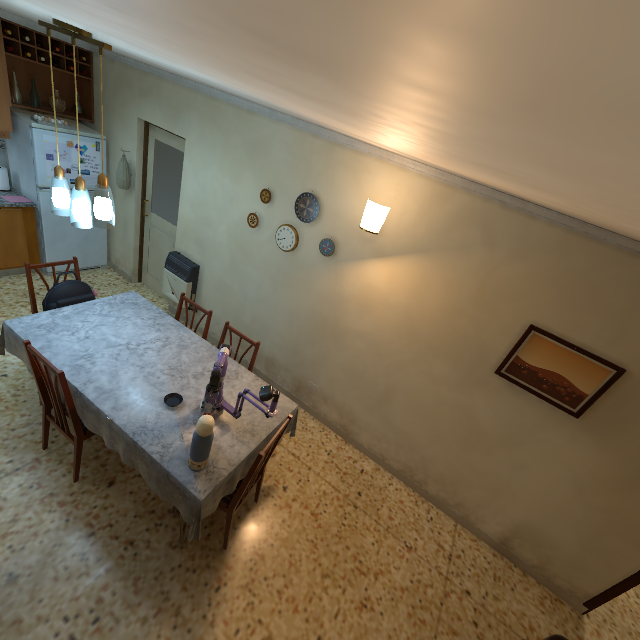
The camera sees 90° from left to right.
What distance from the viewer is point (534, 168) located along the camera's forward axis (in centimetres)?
53.8

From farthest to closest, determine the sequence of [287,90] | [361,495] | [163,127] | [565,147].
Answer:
[163,127], [361,495], [287,90], [565,147]

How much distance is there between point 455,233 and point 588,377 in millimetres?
1215

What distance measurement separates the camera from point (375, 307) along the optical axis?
2.58 metres

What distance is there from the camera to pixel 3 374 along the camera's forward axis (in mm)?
2585

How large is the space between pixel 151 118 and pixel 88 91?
107.3cm

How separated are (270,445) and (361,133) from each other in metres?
1.57

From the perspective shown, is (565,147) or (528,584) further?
(528,584)

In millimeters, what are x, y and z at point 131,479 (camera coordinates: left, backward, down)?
(1319, -2227, 1116)

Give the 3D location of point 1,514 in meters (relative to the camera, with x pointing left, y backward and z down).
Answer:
(1.853, -1.852, 1.131)

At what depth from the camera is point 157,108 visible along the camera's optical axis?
315.2 cm

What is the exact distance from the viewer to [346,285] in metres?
2.65

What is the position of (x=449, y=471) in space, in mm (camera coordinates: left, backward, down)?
(-1083, -2662, 1267)

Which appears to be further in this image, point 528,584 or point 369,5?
point 528,584

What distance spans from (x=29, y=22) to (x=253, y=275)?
3.04m

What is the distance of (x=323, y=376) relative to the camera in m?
3.06

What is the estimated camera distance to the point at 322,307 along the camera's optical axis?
2836mm

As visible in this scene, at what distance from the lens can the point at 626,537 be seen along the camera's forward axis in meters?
2.13

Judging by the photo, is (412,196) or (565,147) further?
(412,196)

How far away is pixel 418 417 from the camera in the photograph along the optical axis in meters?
2.67

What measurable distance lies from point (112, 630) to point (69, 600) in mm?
278

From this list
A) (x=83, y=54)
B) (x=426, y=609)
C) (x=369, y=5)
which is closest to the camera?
(x=369, y=5)

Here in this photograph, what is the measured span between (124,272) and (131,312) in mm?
2099
